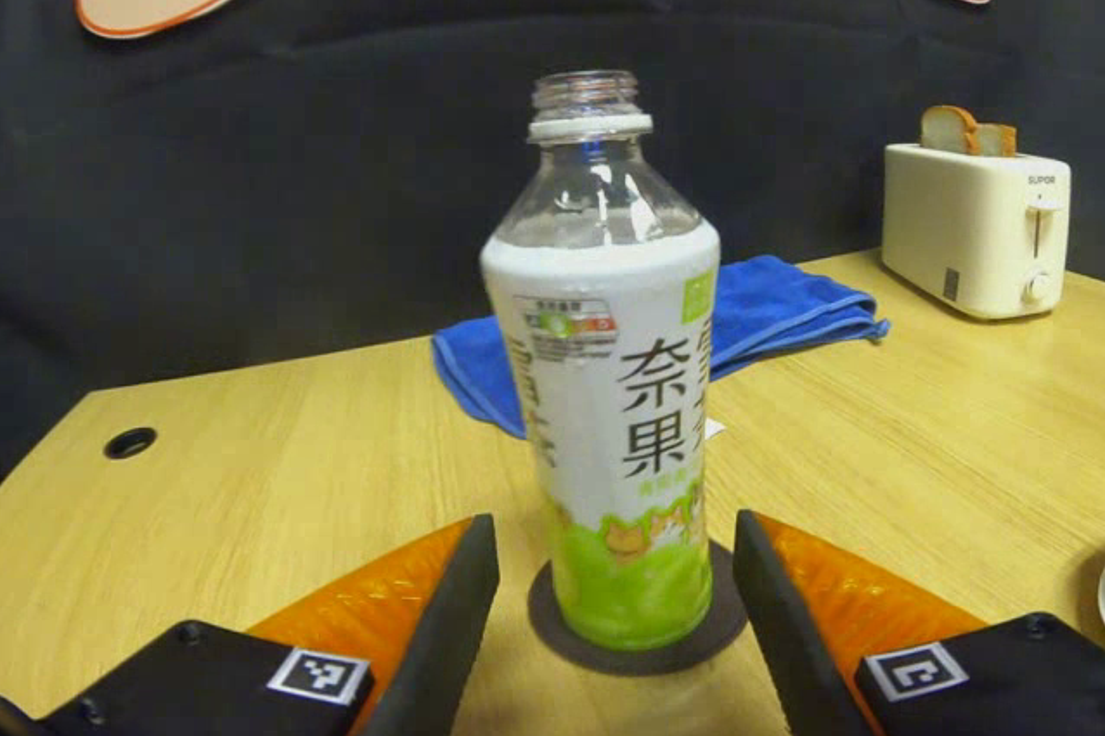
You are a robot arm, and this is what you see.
For the bottle, the width is 0.048 metres.
The bottle has a depth from the camera of 0.114 metres.
